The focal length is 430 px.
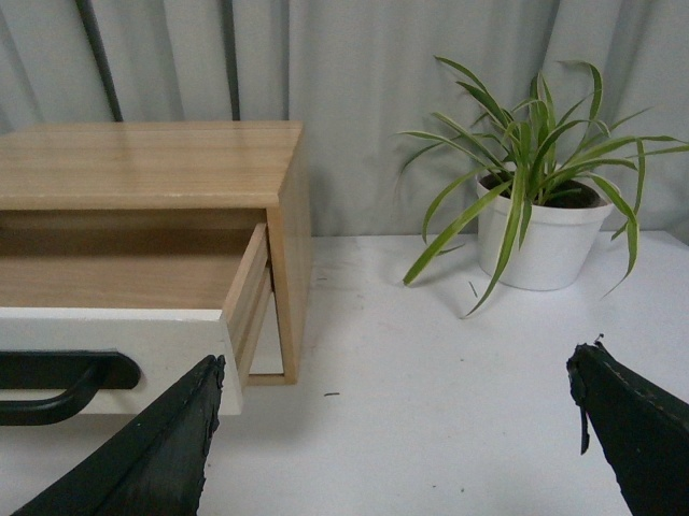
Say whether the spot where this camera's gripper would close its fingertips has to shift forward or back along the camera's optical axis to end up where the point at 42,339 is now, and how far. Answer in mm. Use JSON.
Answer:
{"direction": "forward", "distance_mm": 127}

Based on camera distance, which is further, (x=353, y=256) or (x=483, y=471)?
(x=353, y=256)

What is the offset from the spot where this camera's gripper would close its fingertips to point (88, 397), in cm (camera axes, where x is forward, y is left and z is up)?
(12.6, 14.4, -4.9)

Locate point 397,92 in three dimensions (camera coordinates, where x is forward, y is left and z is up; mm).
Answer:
(581, -72, 232)

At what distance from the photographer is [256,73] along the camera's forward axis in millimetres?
550

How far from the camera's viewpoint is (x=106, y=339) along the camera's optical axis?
227 millimetres

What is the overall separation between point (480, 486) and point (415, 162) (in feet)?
1.44

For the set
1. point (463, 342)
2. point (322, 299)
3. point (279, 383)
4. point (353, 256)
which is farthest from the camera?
point (353, 256)

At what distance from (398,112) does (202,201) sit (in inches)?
14.26

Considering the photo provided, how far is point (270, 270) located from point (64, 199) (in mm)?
167

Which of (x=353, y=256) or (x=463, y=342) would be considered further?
(x=353, y=256)

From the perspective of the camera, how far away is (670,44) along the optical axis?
533mm

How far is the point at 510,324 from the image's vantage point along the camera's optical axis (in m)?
0.52

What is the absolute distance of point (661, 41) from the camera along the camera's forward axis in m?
0.53

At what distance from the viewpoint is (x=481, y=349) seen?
47.9 centimetres

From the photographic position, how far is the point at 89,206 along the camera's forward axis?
0.33 m

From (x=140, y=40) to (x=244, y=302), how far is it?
17.24 inches

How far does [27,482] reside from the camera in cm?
34.6

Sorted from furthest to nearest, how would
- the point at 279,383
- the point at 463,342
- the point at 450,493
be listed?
1. the point at 463,342
2. the point at 279,383
3. the point at 450,493

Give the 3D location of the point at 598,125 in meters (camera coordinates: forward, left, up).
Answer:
(0.570, -0.340, 0.186)

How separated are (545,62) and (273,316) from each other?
0.48m

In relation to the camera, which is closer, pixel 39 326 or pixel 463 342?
pixel 39 326

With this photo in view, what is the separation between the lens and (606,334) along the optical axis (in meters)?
0.50

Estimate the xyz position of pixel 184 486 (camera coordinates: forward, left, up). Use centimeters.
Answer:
(8.3, 3.1, -4.3)

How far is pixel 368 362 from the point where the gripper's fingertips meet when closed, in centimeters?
37.3

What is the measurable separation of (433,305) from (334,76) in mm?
329

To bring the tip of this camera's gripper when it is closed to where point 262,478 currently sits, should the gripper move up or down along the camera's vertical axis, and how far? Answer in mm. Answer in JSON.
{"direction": "down", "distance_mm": 155}
